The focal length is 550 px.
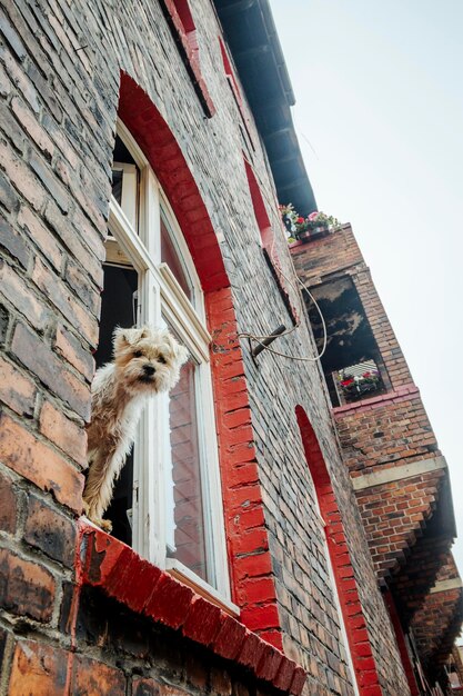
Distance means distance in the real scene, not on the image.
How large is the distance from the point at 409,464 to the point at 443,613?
18.8 feet

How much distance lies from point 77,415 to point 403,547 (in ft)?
22.5

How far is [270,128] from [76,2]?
8971mm

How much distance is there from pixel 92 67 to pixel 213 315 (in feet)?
5.00

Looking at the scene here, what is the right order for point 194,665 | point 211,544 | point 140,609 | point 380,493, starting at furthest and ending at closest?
point 380,493
point 211,544
point 194,665
point 140,609

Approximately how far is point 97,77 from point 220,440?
171 centimetres

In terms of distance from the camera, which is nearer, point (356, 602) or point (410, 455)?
point (356, 602)

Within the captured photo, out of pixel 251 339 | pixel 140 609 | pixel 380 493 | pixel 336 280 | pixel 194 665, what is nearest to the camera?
pixel 140 609

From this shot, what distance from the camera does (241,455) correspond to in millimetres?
2643

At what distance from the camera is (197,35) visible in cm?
577

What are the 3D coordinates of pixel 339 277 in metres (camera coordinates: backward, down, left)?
(-10.13, -1.31, -2.00)

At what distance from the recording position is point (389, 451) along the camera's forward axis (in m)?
7.89

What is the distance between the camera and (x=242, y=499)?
98.5 inches

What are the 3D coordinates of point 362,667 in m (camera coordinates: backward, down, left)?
(-4.58, 2.68, -1.10)

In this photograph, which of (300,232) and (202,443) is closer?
(202,443)

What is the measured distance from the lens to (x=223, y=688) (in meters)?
1.61

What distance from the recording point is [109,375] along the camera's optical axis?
2.38m

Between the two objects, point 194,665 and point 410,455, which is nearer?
point 194,665

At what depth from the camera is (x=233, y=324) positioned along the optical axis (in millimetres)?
3209

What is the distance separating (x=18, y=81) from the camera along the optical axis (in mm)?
1486

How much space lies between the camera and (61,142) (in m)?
1.64

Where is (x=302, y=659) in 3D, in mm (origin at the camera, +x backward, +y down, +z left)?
(-2436, 1390, -317)

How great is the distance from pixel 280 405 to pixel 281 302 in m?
1.86
